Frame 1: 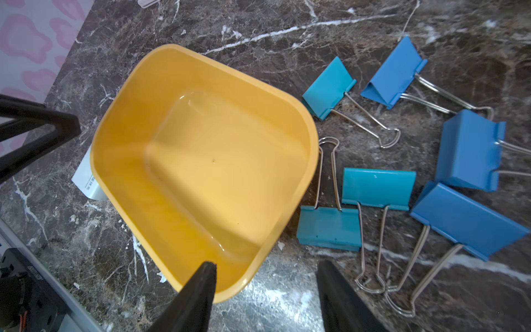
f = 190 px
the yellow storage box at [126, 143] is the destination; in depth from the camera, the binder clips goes farther
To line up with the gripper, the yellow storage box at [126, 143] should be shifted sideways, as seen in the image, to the right.
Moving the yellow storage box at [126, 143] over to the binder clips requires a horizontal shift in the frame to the right.
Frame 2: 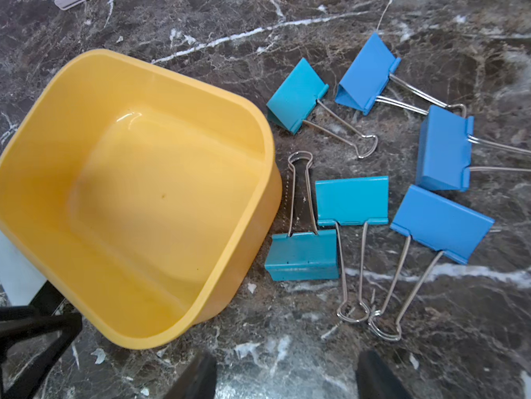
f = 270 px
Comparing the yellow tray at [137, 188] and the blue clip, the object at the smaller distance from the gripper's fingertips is the blue clip.
